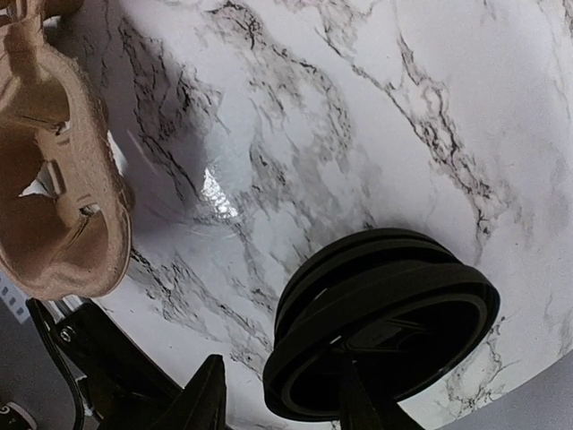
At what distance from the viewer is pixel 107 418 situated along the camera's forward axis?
0.160 m

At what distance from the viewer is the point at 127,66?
0.388ft

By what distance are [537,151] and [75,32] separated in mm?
236

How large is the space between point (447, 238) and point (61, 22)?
8.80 inches

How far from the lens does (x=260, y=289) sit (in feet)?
0.490

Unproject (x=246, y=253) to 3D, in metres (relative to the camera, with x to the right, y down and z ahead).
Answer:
(-0.015, 0.019, 0.143)

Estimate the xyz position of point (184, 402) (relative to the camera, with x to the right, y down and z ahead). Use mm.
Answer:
(-24, 47, 65)

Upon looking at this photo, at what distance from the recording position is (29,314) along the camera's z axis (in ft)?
0.621

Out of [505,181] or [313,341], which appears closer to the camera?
[313,341]

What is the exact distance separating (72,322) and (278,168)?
18.7 centimetres

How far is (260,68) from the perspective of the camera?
0.115 m

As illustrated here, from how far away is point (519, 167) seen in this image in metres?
0.116

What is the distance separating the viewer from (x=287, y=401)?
0.300 feet

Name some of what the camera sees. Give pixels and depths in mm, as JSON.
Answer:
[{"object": "lids", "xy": [385, 313], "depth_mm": 71}]

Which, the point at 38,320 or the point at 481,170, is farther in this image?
the point at 38,320

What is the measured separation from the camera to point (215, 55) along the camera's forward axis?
0.115 meters

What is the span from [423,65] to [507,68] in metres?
0.044

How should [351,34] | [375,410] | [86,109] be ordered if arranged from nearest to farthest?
[375,410]
[86,109]
[351,34]
